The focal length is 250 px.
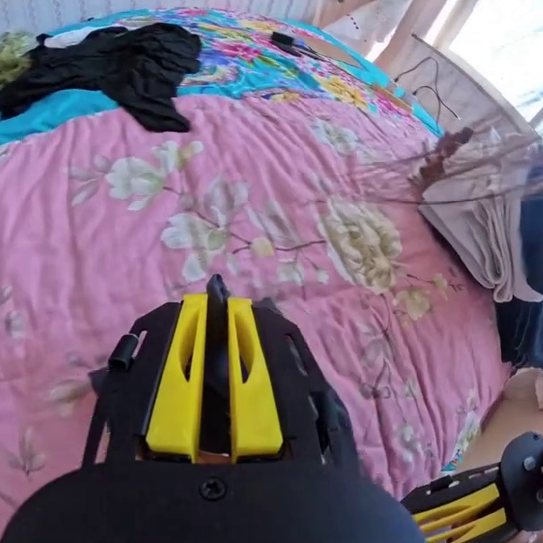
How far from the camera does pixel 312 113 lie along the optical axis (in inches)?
20.23

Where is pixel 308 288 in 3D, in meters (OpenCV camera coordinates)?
(0.050, 0.022, 0.329)

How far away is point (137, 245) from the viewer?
26.2 cm

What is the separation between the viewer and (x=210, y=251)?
0.294 meters

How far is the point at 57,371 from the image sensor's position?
17.5 centimetres

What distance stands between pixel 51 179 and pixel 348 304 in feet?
1.536

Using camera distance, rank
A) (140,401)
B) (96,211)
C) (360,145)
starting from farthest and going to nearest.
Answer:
(360,145), (96,211), (140,401)

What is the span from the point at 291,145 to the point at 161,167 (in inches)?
9.18

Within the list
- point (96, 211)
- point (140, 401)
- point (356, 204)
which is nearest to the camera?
point (140, 401)

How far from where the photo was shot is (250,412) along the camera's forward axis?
0.065 meters

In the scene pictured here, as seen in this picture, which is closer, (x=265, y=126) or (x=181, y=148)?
(x=181, y=148)

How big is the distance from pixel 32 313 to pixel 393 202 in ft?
2.001

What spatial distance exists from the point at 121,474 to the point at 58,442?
23.8 cm

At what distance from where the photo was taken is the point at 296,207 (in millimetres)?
372

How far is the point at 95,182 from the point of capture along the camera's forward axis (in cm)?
27.4

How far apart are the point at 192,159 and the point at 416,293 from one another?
41.5 centimetres

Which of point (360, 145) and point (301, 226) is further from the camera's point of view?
point (360, 145)

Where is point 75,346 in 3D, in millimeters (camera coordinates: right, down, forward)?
(-198, 75, 192)

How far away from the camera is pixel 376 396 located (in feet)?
0.960

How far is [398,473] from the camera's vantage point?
0.839 ft

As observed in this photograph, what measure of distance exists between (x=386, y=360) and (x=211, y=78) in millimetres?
668

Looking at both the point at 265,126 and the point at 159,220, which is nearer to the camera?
the point at 159,220

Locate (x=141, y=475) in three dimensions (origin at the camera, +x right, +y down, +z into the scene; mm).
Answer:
(-27, 46, 39)
